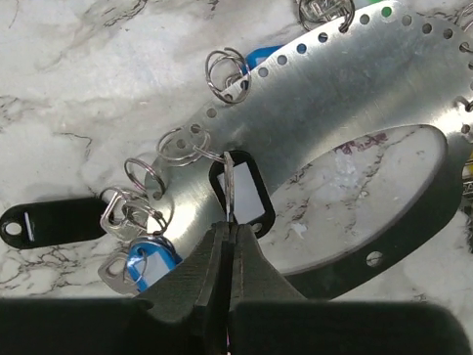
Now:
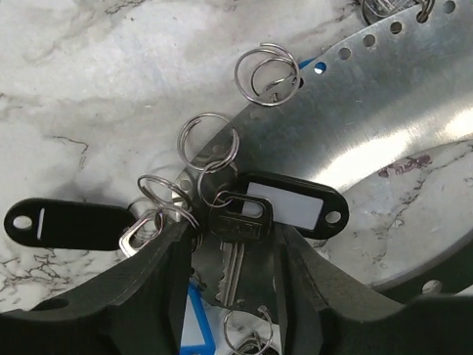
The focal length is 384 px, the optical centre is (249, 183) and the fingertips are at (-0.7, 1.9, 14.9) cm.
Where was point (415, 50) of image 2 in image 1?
[340, 54]
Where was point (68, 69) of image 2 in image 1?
[73, 75]
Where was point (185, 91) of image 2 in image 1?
[174, 88]
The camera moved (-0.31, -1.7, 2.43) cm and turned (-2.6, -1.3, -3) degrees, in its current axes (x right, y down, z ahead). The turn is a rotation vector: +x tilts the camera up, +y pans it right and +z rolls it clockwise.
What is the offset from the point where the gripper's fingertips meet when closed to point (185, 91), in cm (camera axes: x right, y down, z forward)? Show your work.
Match in image 1: (174, 88)
Lens distortion: small
Corrected for the turn = (174, 88) rotated by (2.6, 1.3, 3) degrees = (188, 66)
Parallax in y = 66 - 91 = -25 px
Pixels from centre = 66 - 183 = -117 px
Depth = (focal length · move down - pixels from centre · move ahead) / parallax = (384 · (-1.7) - (-117) · 2.43) / (-25) = (-652.8 - (-284.31)) / (-25) = -368.49 / (-25) = 14.7 cm
Right of the camera = (x - centre x) · depth / focal length = (185 - 249) · 14.7 / 384 = -2.4 cm
Down from the camera = (y - centre y) · depth / focal length = (91 - 183) · 14.7 / 384 = -3.5 cm
From the fingertips = (right, down, depth) - fingertips = (-2.4, -3.5, 14.7) - (-0.7, 1.9, 14.9) = (-1.7, -5.4, -0.2) cm
If I closed now, would that point be between the fingertips? no
